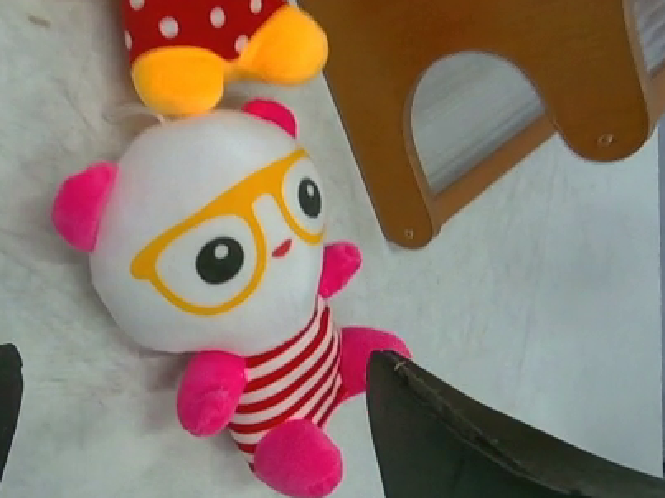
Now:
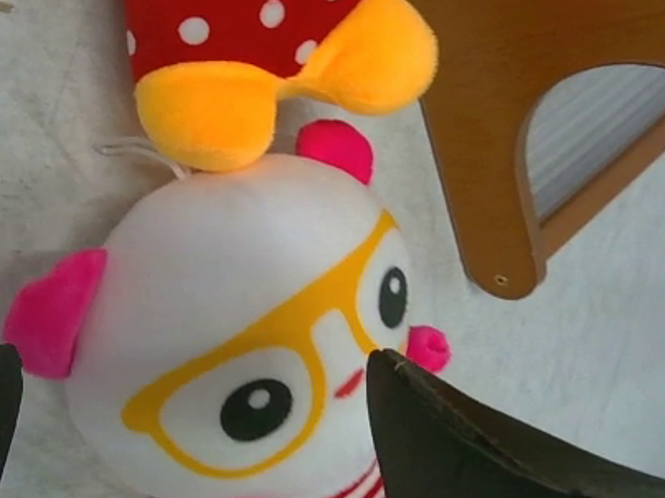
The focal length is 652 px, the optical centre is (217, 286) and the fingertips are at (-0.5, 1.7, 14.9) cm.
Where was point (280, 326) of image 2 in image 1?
[232, 201]
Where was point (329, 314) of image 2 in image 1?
[264, 196]
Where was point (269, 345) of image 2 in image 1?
[226, 214]
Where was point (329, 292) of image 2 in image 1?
[263, 182]
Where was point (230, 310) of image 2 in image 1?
[199, 191]
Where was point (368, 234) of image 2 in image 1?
[289, 154]
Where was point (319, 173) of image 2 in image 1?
[255, 119]
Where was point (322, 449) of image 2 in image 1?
[269, 296]
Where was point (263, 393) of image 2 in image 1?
[223, 247]
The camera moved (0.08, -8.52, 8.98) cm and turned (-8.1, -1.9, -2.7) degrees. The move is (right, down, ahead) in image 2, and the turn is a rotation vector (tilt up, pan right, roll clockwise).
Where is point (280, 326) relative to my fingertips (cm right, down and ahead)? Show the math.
Match in image 1: (232, 201)
Lens distortion: small
Corrected for the turn = (232, 201) rotated by (8.1, 1.9, 2.7) degrees = (261, 106)
Shift in y = 106 − 326 = -220 px
Pixels from centre = 106 − 286 = -180 px
Depth = (focal length × move down − pixels from centre × move ahead) / shift = (652 × (-8.52) − (-180) × 8.98) / (-220) = (-5555.04 − (-1616.4)) / (-220) = -3938.64 / (-220) = 17.9 cm
Right of the camera = (x − centre x) × depth / focal length = (280 − 217) × 17.9 / 652 = 1.7 cm
Down from the camera = (y − centre y) × depth / focal length = (326 − 286) × 17.9 / 652 = 1.1 cm
From the fingertips = (right, down, depth) − fingertips = (1.7, 1.1, 17.9) − (-0.5, 1.7, 14.9) = (2.2, -0.6, 3.0) cm
If I closed now, would that point be between the fingertips? no
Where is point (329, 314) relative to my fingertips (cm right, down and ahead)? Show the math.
Match in image 1: (264, 196)
Lens distortion: small
Corrected for the turn = (264, 196) rotated by (8.1, 1.9, 2.7) degrees = (294, 102)
Shift in y = 102 − 314 = -212 px
Pixels from centre = 102 − 286 = -184 px
Depth = (focal length × move down − pixels from centre × move ahead) / shift = (652 × (-8.52) − (-184) × 8.98) / (-212) = (-5555.04 − (-1652.32)) / (-212) = -3902.72 / (-212) = 18.4 cm
Right of the camera = (x − centre x) × depth / focal length = (329 − 217) × 18.4 / 652 = 3.2 cm
Down from the camera = (y − centre y) × depth / focal length = (314 − 286) × 18.4 / 652 = 0.8 cm
From the fingertips = (right, down, depth) − fingertips = (3.2, 0.8, 18.4) − (-0.5, 1.7, 14.9) = (3.7, -0.9, 3.5) cm
If I closed now, would that point be between the fingertips? no
